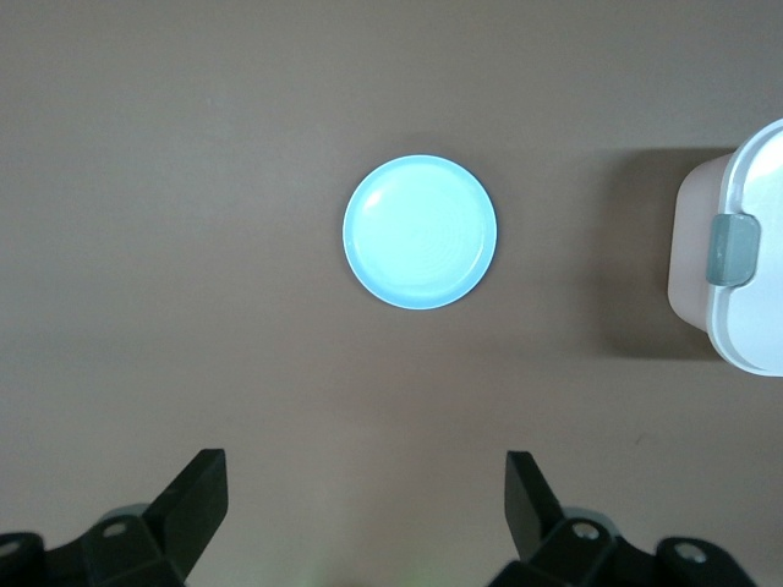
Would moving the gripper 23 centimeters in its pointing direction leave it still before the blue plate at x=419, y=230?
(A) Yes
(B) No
A
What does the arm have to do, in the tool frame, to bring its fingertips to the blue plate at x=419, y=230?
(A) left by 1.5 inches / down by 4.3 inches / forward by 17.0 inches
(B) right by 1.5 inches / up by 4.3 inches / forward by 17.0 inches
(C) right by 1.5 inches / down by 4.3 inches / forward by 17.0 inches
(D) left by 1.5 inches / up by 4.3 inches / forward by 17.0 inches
B
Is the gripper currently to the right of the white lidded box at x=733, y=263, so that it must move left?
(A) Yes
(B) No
B
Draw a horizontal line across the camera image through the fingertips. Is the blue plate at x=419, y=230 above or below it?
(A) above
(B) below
A
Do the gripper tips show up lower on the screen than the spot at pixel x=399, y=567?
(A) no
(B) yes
A
